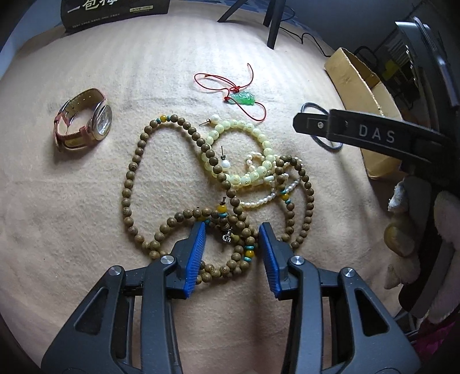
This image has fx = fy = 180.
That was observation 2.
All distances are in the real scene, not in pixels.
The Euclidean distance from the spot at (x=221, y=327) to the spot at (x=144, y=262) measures 0.073 m.
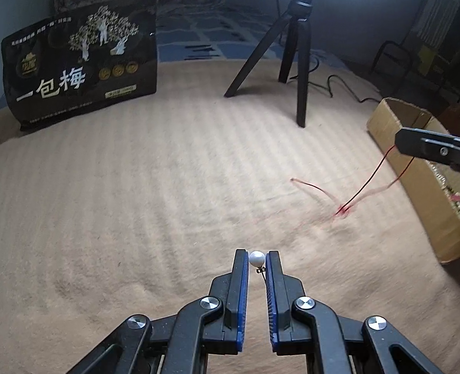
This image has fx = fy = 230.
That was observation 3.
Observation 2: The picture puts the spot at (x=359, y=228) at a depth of 0.163 m.
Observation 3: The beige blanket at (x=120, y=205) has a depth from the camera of 0.204 m.
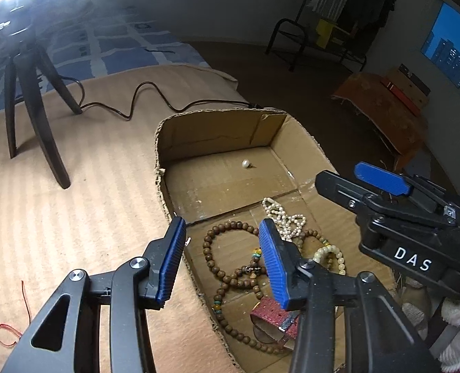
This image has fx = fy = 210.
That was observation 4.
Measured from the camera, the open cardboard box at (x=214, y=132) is 0.228 m away.
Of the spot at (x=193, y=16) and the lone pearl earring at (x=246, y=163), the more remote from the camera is the spot at (x=193, y=16).
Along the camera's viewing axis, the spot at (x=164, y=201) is 0.141 m out.
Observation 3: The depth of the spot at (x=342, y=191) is 0.246 m.
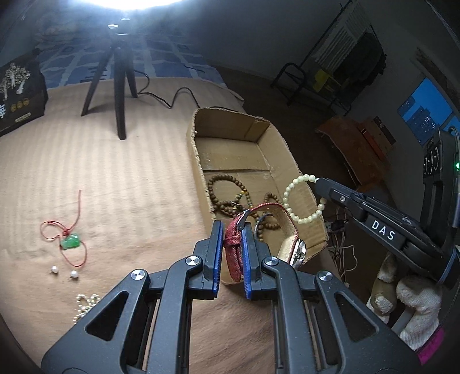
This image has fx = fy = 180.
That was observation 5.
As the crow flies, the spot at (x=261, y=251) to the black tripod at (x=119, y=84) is 0.295 m.
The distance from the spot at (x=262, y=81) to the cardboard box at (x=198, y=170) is 1.889 m.
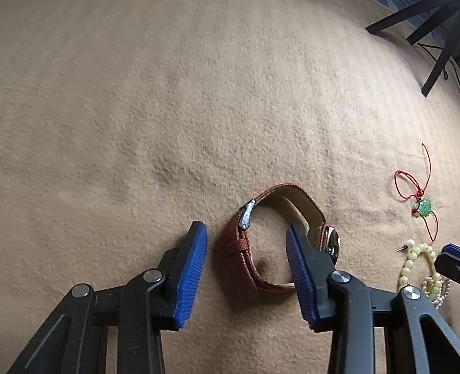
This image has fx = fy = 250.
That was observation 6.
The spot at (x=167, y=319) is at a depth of 0.066 m.
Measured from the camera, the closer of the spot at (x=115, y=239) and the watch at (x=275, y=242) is the spot at (x=115, y=239).
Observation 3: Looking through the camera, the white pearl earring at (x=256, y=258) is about 0.117 m away.
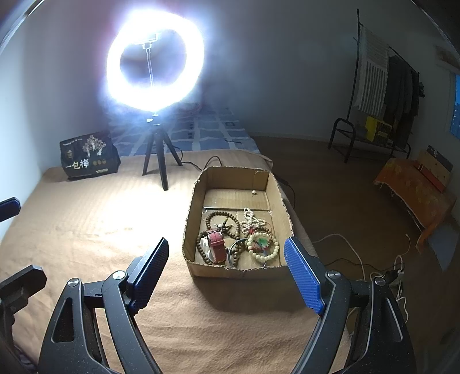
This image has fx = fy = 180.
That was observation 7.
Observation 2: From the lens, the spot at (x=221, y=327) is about 0.096 m away.
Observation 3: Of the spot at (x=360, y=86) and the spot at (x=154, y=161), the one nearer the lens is the spot at (x=154, y=161).
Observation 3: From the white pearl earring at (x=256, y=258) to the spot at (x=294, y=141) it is 0.209 m.
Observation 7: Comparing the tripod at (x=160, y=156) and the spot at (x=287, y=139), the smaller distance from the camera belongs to the tripod at (x=160, y=156).
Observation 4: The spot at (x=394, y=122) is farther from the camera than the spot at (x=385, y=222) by 0.928 m.
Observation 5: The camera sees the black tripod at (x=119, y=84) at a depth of 0.207 m.
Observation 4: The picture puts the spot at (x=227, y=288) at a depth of 0.173 m.
